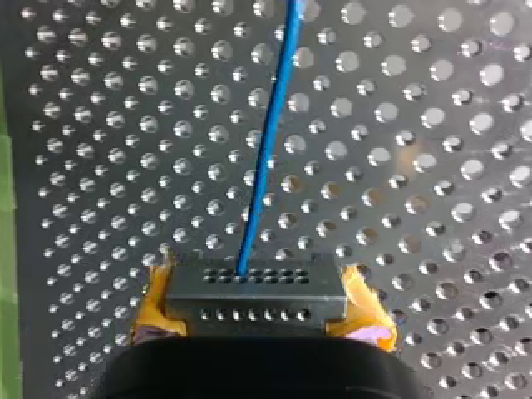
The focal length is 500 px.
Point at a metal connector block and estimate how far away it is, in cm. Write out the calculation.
Pixel: (276, 303)
Endpoints: (167, 295), (344, 295)
Apparent span = 344 - 167 = 177 px
Physical span ≈ 4.3 cm
Distance from the camera = focal length * physical span / apparent span = 500 * 4.3 / 177 = 12.1 cm
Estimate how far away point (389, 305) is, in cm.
25.4
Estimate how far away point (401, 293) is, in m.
0.251
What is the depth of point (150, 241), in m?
0.288
